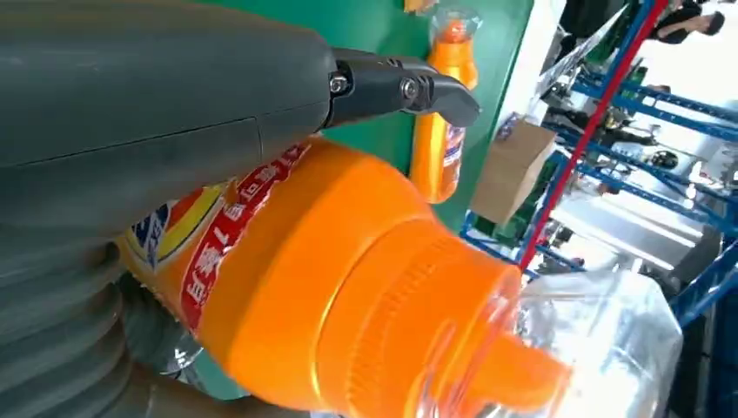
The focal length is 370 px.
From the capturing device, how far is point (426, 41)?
0.46 metres

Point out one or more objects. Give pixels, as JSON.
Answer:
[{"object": "bottle", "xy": [348, 287]}]

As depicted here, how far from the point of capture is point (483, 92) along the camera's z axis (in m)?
0.67

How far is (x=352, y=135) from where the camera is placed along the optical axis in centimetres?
42.9

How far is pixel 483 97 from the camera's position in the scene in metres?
0.68

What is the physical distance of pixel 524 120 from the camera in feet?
3.13
